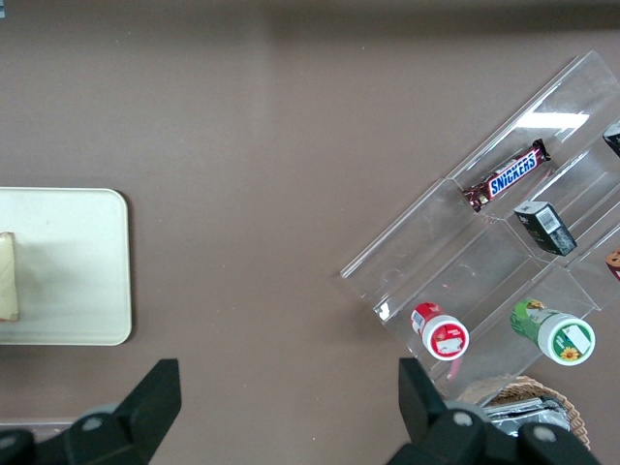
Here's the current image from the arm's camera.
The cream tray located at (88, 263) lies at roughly 62 cm from the camera.
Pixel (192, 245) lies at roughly 62 cm from the camera.
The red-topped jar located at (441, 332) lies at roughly 44 cm from the camera.
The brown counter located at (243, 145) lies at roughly 60 cm from the camera.
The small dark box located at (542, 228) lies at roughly 47 cm from the camera.
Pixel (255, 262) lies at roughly 62 cm from the camera.
